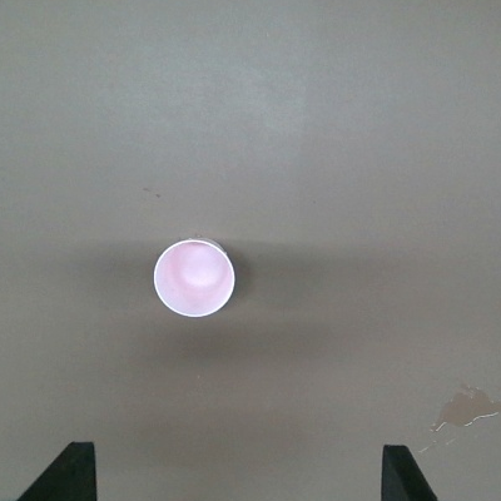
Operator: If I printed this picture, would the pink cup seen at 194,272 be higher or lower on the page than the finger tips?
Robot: The pink cup seen at 194,272 is higher in the picture.
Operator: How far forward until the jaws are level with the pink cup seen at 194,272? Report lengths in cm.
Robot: Looks like 38.6 cm.
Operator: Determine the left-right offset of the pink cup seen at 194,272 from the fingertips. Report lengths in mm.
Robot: Looks like 77 mm left.
